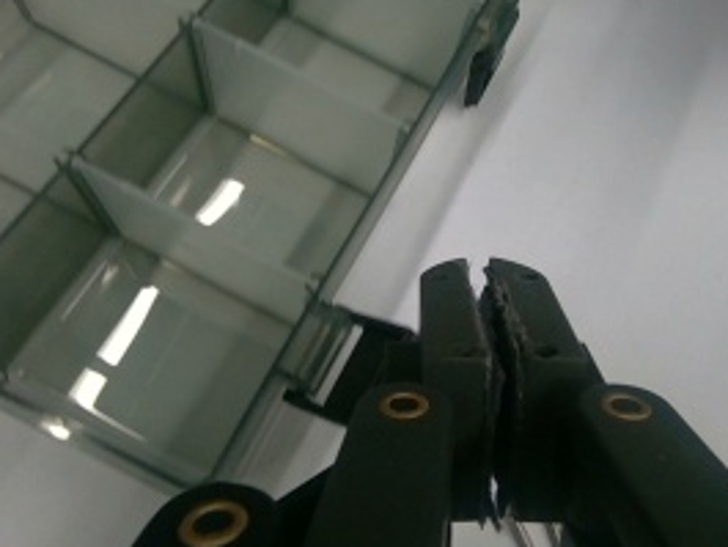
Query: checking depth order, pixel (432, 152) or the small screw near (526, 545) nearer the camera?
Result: The small screw near (526, 545).
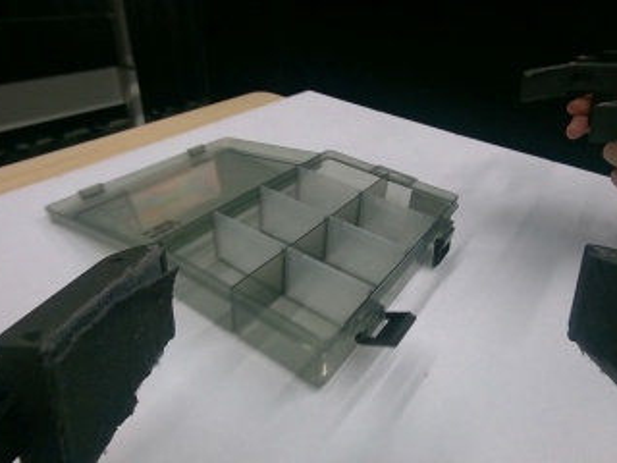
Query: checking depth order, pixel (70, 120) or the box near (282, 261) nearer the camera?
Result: The box near (282, 261).
